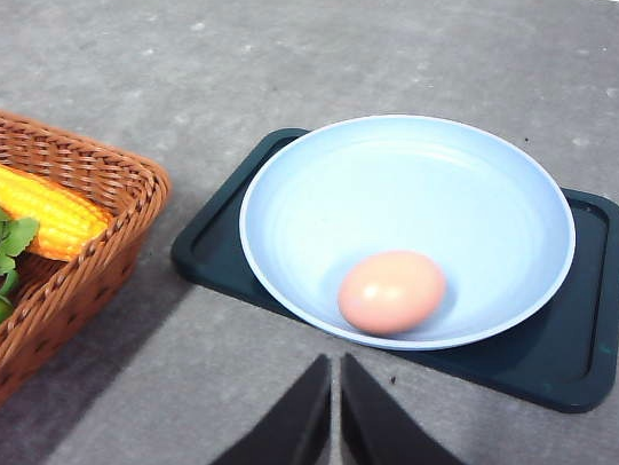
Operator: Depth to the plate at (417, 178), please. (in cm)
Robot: 36.4 cm
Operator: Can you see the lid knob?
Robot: no
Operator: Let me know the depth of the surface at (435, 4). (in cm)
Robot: 59.0 cm
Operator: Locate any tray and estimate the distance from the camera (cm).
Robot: (581, 365), 26.3 cm
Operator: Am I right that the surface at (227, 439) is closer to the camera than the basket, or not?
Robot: yes
